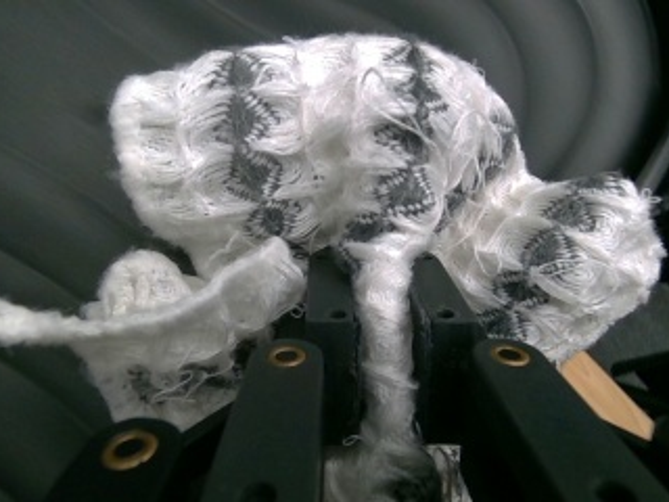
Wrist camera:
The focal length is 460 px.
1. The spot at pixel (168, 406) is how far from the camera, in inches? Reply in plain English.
The estimated depth of the spot at pixel (168, 406) from the camera is 4.1 inches.
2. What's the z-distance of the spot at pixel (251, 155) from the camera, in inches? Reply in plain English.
The spot at pixel (251, 155) sits 3.9 inches from the camera.
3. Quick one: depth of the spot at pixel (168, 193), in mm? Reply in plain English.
The spot at pixel (168, 193) is at a depth of 103 millimeters.
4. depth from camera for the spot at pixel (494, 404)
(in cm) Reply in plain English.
Along the camera's viewing axis, the spot at pixel (494, 404) is 6.3 centimeters out.
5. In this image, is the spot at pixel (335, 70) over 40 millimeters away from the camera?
yep
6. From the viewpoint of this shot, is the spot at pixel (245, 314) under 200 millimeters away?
yep
